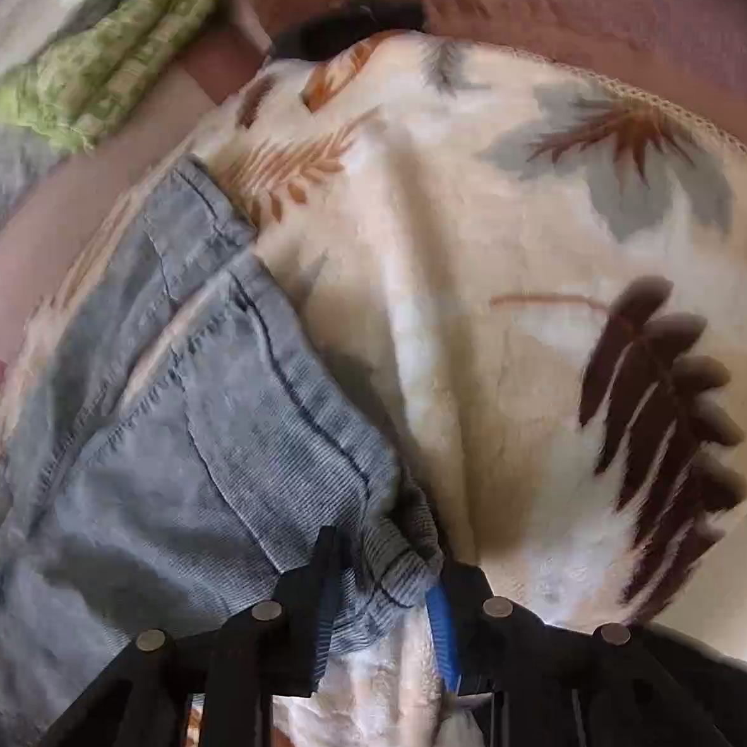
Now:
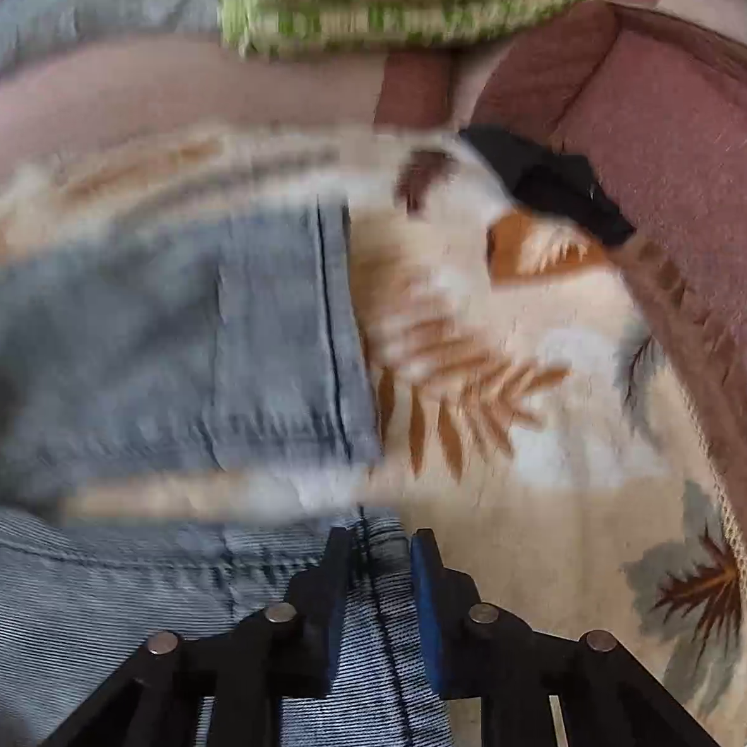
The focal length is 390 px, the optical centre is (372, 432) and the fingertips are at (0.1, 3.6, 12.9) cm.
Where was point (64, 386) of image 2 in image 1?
[102, 349]
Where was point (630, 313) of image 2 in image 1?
[427, 44]
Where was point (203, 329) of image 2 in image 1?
[153, 268]
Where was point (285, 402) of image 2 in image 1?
[194, 250]
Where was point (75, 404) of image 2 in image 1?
[109, 350]
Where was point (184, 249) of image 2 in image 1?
[132, 252]
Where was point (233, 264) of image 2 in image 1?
[153, 231]
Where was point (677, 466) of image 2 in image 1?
[517, 85]
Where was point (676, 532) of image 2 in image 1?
[534, 113]
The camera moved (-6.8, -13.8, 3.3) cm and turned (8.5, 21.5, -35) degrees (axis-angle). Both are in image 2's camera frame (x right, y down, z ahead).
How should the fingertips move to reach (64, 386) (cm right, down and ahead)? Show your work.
Match in image 1: (102, 349)
Lens distortion: too large to triangulate
Estimated depth ≈ 13.7 cm
Right of the camera ≈ -14.2 cm
Down from the camera ≈ -2.1 cm
From the fingertips = (right, down, depth) - fingertips = (-14.2, -2.1, 13.7) - (0.1, 3.6, 12.9) = (-14.3, -5.7, 0.8) cm
Would the fingertips close on that exact spot? no
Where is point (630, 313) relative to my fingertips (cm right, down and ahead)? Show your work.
Match in image 1: (427, 44)
Lens distortion: too large to triangulate
Estimated depth ≈ 24.2 cm
Right of the camera ≈ 19.9 cm
Down from the camera ≈ -9.2 cm
From the fingertips = (right, down, depth) - fingertips = (19.9, -9.2, 24.2) - (0.1, 3.6, 12.9) = (19.8, -12.8, 11.3) cm
Would the fingertips close on that exact spot? no
